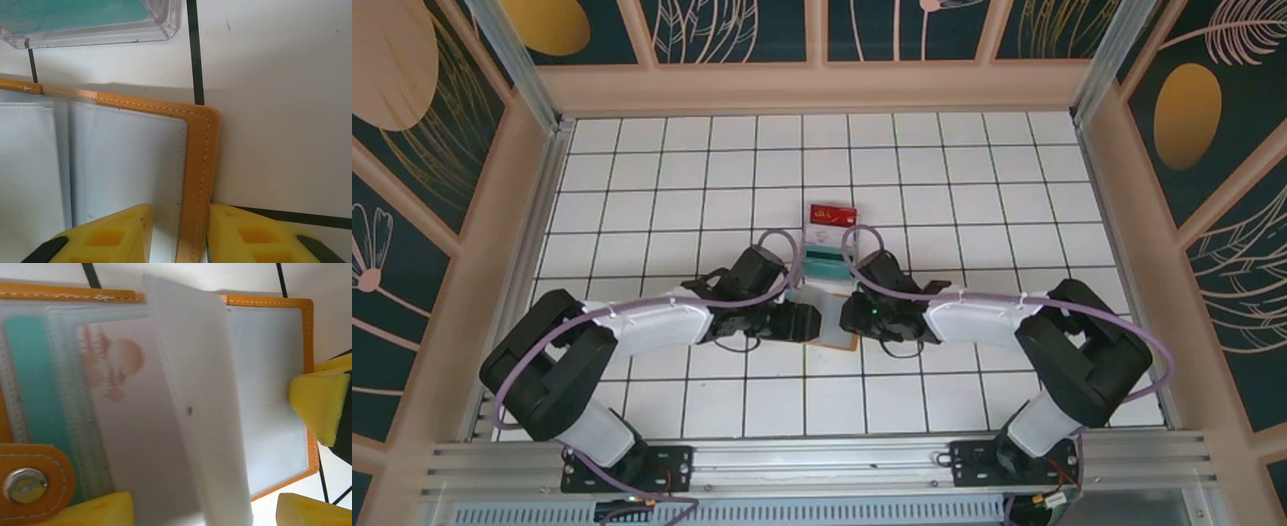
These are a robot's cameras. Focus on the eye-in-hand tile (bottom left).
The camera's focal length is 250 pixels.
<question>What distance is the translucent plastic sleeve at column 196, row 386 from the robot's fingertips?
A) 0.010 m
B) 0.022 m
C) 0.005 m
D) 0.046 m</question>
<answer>D)</answer>
